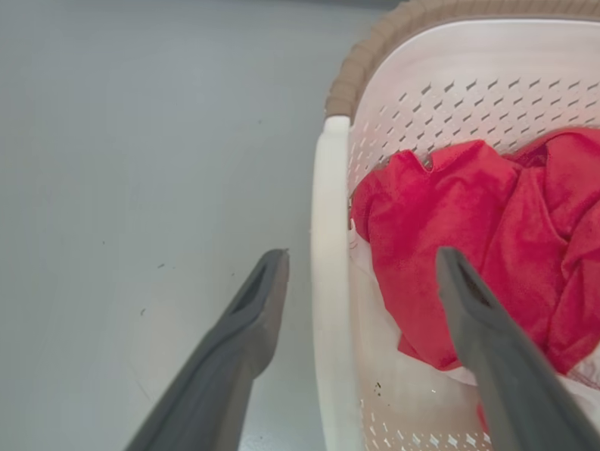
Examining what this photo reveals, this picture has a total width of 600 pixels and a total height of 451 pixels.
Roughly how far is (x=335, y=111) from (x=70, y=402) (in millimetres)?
255

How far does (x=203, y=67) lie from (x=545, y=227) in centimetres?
27.1

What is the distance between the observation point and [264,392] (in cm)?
26.6

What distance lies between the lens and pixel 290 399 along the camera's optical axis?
26.4cm

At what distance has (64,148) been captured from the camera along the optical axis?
11.49 inches

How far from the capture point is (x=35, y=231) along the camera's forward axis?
0.28 metres

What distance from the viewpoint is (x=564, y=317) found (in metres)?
0.19

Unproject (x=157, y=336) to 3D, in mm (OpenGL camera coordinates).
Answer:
(-93, -73, -272)

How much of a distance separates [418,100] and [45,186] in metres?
0.26

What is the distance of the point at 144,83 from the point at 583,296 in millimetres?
330

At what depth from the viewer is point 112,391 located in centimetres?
26.8

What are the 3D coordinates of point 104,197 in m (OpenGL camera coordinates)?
(-0.135, 0.020, -0.286)

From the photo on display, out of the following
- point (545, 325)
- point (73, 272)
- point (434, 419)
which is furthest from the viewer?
point (73, 272)

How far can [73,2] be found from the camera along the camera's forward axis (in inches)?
12.10

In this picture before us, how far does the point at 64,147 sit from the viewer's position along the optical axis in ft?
0.96

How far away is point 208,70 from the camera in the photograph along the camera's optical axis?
11.73 inches

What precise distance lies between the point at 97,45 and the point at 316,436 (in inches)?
12.80

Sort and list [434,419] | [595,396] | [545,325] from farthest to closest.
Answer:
1. [434,419]
2. [545,325]
3. [595,396]

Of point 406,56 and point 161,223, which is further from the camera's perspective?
point 161,223

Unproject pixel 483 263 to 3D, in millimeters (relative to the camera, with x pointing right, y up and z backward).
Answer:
(120, -26, -233)

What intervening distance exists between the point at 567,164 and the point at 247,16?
266 millimetres

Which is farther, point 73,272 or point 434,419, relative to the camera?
point 73,272

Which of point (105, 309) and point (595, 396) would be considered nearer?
point (595, 396)
